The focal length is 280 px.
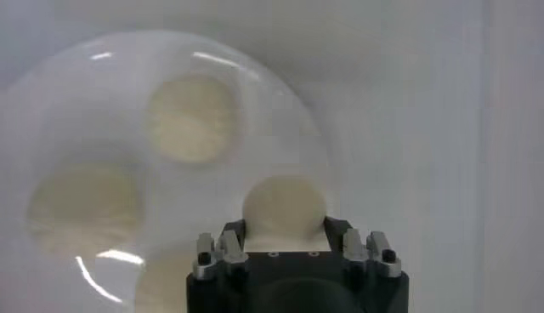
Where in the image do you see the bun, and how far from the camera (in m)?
[284, 202], 0.222 m

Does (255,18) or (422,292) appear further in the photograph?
(422,292)

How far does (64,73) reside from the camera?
0.760 feet

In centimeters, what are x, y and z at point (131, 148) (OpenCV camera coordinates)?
(-13.4, -1.3, 26.2)

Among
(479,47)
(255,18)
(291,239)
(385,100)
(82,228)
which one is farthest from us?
(479,47)

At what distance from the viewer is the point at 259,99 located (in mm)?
287

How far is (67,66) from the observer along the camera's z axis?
0.760 ft

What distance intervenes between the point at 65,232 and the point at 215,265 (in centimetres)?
18.0

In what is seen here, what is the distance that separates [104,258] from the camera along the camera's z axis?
0.257 m

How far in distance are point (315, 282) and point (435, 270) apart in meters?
0.318

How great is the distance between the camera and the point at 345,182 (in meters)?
0.332

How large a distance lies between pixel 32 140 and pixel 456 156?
472mm

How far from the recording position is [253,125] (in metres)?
0.291

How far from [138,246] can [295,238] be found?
0.155m

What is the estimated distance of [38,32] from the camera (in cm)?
24.5

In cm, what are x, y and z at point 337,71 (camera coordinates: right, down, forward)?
(7.4, -10.6, 32.6)

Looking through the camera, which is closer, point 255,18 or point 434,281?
point 255,18

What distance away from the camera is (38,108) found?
230mm
